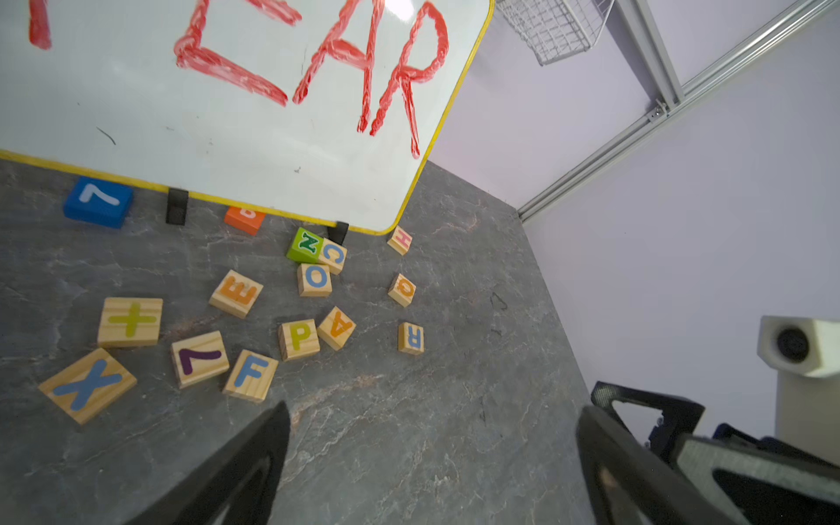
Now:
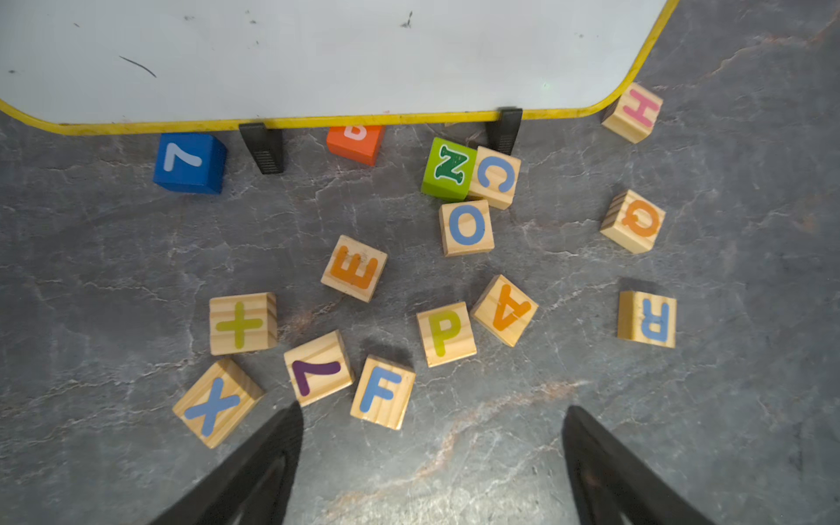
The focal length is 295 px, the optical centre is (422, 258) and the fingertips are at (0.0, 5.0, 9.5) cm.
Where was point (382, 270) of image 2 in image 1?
[257, 296]
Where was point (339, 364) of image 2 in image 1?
[220, 352]
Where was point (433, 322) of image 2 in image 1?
[292, 329]
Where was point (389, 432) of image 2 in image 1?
[251, 411]
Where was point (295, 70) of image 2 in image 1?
[223, 171]
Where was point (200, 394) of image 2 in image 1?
[77, 373]
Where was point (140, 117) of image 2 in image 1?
[72, 161]
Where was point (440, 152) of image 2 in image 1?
[303, 235]
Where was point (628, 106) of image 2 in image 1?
[397, 236]
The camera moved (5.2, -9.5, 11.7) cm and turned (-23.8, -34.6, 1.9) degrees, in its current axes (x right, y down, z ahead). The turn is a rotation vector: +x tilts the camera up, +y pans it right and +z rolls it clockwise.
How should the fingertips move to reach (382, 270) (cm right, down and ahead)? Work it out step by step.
Match in image 1: (257, 296)
Lens distortion: small
Without the rotation = (257, 296) rotated by (23.8, 34.6, -1.9) degrees = (449, 172)
Shift in y = 172 - 270 = -98 px
Pixels from centre = 172 - 258 = -86 px
Depth = (focal length * move down - pixels from centre * move ahead) / shift = (295 * (-9.5) - (-86) * 11.7) / (-98) = (-2802.5 - (-1006.2)) / (-98) = -1796.3 / (-98) = 18.3 cm
Right of the camera = (x - centre x) * depth / focal length = (382 - 422) * 18.3 / 295 = -2.5 cm
Down from the camera = (y - centre y) * depth / focal length = (270 - 258) * 18.3 / 295 = 0.7 cm
Offset = (right, down, depth) - fingertips = (-2.5, 0.7, 18.3) - (0.0, 5.0, 9.5) = (-2.5, -4.3, 8.8) cm
Between the fingers? no
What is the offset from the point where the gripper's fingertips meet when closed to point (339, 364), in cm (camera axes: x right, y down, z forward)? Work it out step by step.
Match in image 1: (220, 352)
Lens distortion: small
Without the rotation = (220, 352) rotated by (23.8, 34.6, -1.9) degrees = (428, 221)
Shift in y = 221 - 364 = -143 px
Pixels from centre = 221 - 258 = -37 px
Depth = (focal length * move down - pixels from centre * move ahead) / shift = (295 * (-9.5) - (-37) * 11.7) / (-143) = (-2802.5 - (-432.9)) / (-143) = -2369.6 / (-143) = 16.6 cm
Right of the camera ≈ -4.7 cm
Down from the camera ≈ 5.6 cm
Offset = (right, down, depth) - fingertips = (-4.7, 5.6, 16.6) - (0.0, 5.0, 9.5) = (-4.7, 0.6, 7.1) cm
Between the fingers? no
